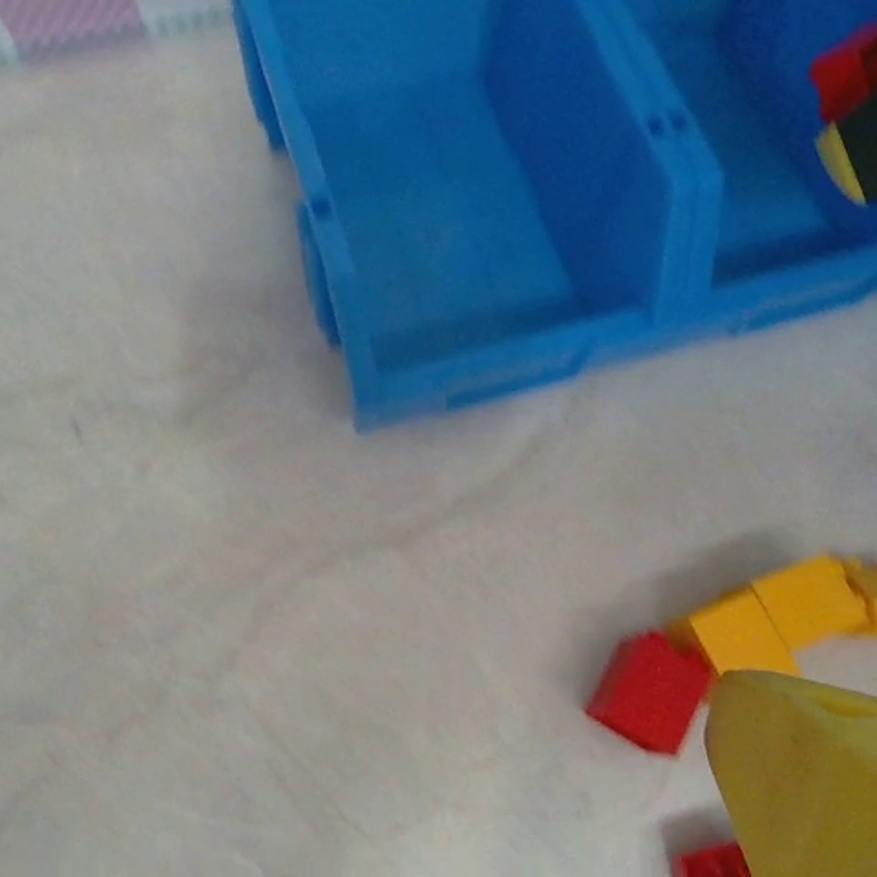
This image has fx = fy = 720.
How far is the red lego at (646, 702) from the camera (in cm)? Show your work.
Actual size: about 4.3 cm
Opposite edges: (627, 739), (675, 649)
Apparent size = sqrt((675 - 627)^2 + (739 - 649)^2) = 102 px
Depth = focal length * actual size / apparent size = 720 * 4.3 / 102 = 30.4 cm
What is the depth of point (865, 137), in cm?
26.8
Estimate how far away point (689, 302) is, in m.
0.318
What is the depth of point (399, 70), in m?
0.428
